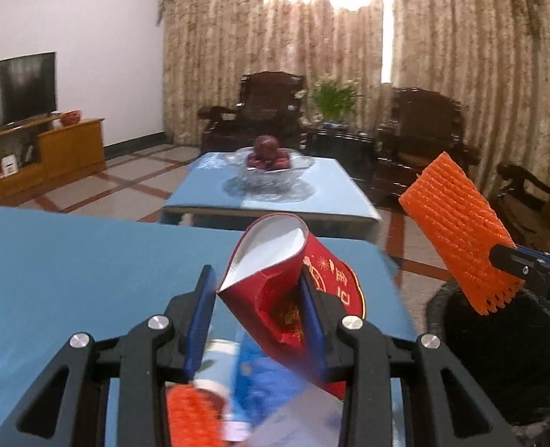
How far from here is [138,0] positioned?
7.624 feet

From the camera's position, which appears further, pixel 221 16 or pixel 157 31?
pixel 157 31

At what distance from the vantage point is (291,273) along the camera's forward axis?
0.337 ft

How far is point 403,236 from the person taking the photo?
159.0 cm

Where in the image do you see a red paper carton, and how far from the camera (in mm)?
(275, 306), 102 mm

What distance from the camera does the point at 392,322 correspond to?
0.36 m

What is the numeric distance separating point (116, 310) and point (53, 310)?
0.12 m

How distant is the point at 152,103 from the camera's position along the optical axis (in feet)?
10.82

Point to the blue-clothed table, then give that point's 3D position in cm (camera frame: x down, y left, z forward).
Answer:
(36, 271), at (10.4, 45.8, 35.8)

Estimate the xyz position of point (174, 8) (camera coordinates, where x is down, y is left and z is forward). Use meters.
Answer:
(-3.086, 1.388, 2.719)

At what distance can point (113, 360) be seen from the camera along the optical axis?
0.06 meters

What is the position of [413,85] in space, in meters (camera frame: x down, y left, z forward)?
(-1.318, -1.380, 2.110)

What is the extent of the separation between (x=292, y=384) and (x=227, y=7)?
12.021 ft

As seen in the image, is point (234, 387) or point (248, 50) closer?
point (234, 387)

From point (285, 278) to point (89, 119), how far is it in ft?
10.32

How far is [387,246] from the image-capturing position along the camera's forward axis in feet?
4.86

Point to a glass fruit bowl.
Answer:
(269, 169)

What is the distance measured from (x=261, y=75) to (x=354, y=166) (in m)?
1.45

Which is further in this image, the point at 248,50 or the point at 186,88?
the point at 186,88

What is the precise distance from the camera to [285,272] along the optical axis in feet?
0.33
